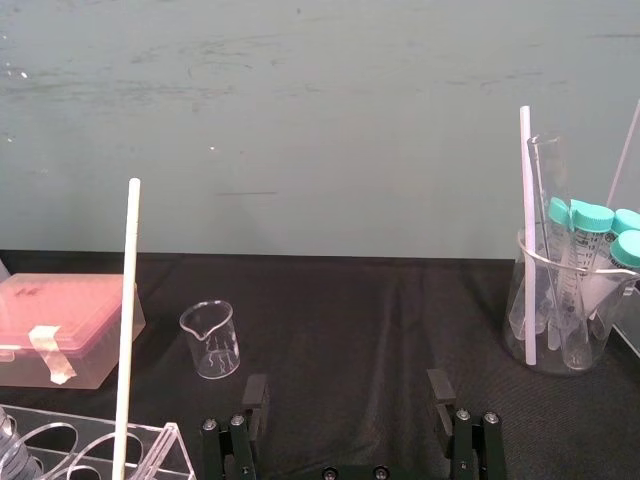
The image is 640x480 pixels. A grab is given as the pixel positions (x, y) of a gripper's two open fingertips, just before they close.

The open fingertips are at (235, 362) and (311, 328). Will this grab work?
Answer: No

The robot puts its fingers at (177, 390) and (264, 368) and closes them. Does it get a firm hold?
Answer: No

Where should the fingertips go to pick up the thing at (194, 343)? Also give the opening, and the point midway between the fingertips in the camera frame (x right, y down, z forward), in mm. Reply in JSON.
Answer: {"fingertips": [[173, 356], [251, 333]], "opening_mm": 60, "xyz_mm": [-87, 78, 309]}

